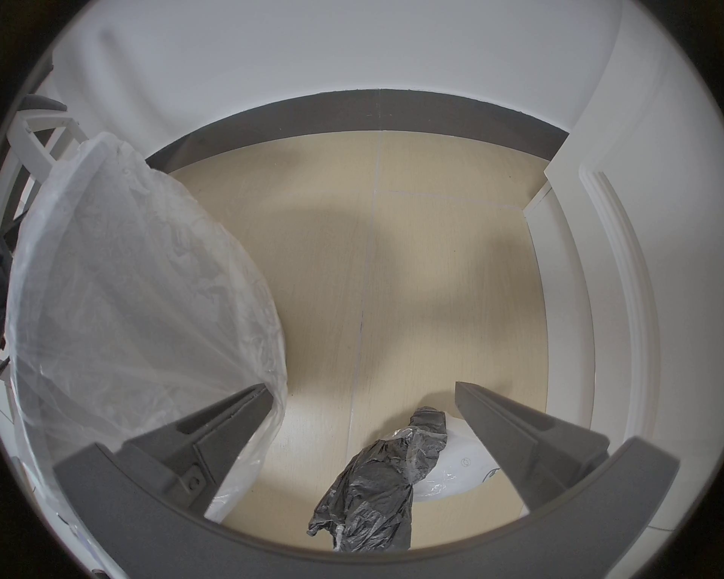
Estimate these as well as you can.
The depth of point column 313, row 323 is two hundred forty-two millimetres.
Comparing point column 349, row 121 with point column 376, row 255, the object at greater depth is point column 349, row 121.
The segment joining point column 376, row 255 and point column 263, row 262 has a length of one hundred seventy millimetres.
Comparing point column 502, row 188 and point column 308, row 433, the more distant object is point column 502, row 188.
Point column 345, row 456 and point column 502, row 188 are four hundred eighty-one millimetres apart.
